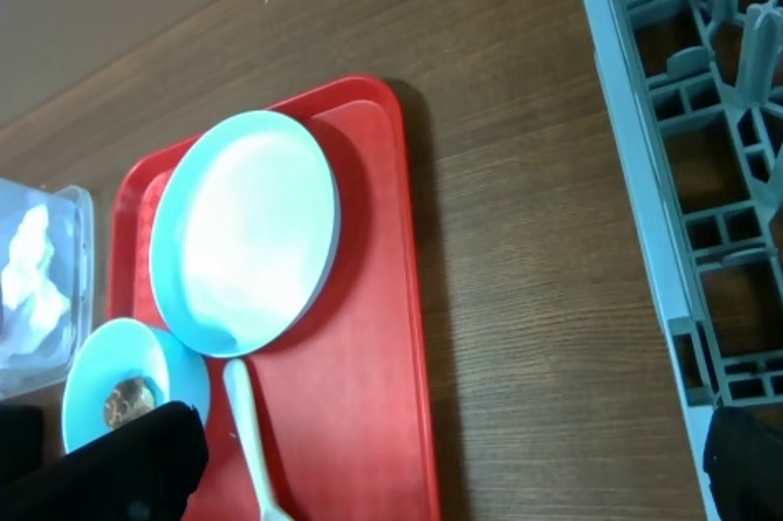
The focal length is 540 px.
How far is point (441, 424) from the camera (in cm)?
31.9
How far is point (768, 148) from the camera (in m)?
0.254
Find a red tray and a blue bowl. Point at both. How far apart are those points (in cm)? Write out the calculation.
Red tray: at (341, 374), depth ≈ 35.5 cm
Blue bowl: at (128, 351), depth ≈ 41.7 cm
Gap across the image ≈ 18.0 cm
Depth gap = 41.7 - 35.5 = 6.2 cm
Distance = √(gap across the image² + depth gap²) = √(18.0² + 6.2²) = 19.0 cm
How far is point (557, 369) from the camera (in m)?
0.296
